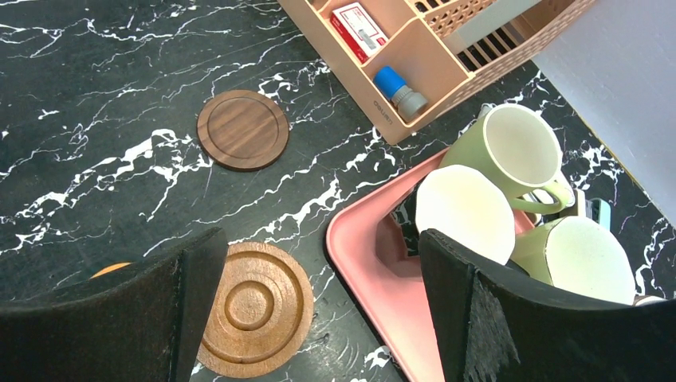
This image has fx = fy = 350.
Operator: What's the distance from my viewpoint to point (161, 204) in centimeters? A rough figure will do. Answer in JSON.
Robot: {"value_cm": 31}
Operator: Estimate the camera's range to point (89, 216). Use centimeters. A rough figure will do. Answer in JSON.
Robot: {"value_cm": 29}
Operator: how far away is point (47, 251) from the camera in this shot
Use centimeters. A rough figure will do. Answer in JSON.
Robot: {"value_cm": 27}
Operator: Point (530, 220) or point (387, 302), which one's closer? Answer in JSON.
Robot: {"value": "point (387, 302)"}
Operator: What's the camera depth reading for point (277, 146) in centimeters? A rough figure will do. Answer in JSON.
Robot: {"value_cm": 35}
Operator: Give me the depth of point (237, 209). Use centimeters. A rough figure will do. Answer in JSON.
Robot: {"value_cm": 32}
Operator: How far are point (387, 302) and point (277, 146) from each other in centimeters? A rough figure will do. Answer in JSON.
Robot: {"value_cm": 19}
